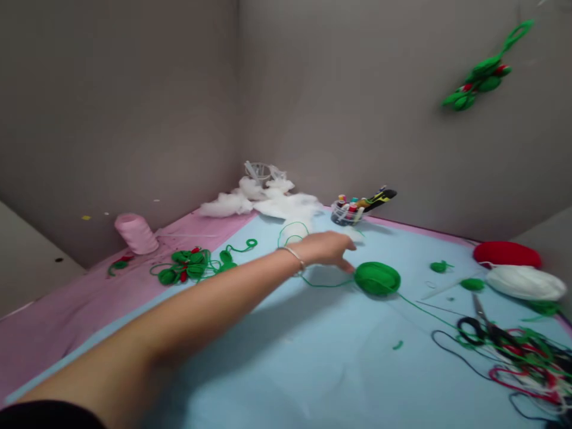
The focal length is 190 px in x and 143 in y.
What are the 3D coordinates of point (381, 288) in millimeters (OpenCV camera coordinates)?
(153, 162, 335)

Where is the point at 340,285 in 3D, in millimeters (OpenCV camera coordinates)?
(101, 179, 376)

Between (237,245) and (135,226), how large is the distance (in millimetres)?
206

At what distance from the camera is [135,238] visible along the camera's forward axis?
0.321m

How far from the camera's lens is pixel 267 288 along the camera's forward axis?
216 millimetres

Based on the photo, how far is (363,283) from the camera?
0.354 metres

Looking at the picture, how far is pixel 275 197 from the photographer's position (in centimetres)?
54.0

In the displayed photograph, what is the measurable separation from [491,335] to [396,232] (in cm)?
28.1

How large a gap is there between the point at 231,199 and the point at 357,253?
349 mm

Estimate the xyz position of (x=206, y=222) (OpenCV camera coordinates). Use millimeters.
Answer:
(-218, 28, 484)

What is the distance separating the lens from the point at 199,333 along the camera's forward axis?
0.160 m

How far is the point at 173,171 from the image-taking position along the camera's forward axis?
2.250 feet

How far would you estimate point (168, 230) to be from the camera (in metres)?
0.431

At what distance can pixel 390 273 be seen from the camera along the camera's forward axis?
1.117 ft

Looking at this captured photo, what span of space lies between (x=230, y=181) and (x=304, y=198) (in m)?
0.306

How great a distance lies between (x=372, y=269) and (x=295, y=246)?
6.75 inches

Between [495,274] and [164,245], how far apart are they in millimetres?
679

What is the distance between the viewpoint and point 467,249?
1.754 feet
